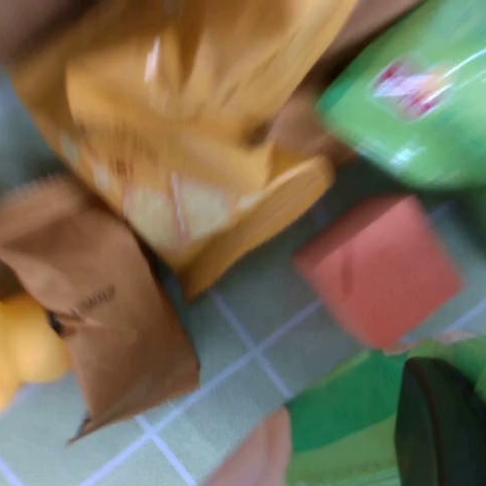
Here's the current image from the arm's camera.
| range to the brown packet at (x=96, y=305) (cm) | 19.1 |
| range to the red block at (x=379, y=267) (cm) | 20.7 |
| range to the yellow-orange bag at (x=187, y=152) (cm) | 18.0 |
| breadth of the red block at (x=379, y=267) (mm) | 44 |
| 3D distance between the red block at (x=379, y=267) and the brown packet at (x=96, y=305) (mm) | 95 |
